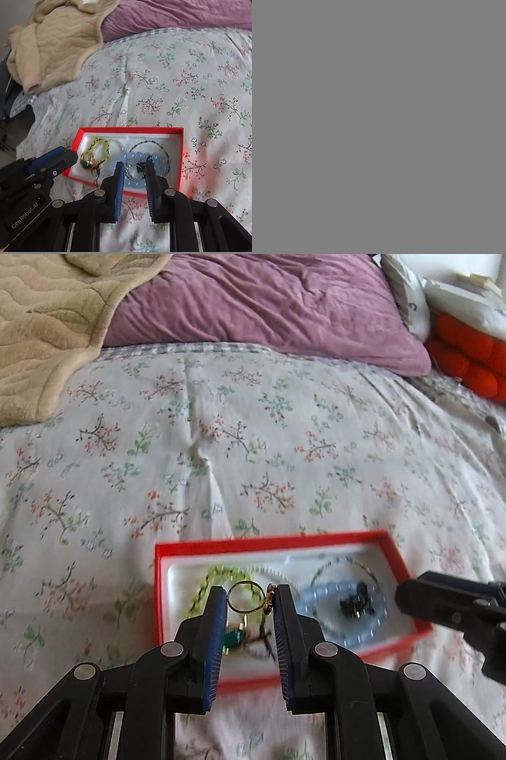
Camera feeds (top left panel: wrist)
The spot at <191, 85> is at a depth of 26.9 centimetres.
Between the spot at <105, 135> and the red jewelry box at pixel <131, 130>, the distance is 4.9 centimetres.
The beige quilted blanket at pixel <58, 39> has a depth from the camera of 58.7 centimetres.
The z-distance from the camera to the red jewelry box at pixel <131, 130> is 21.1 centimetres.
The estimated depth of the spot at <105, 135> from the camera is 23.4 centimetres.
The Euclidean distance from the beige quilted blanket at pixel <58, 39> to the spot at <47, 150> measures 61.1 centimetres.
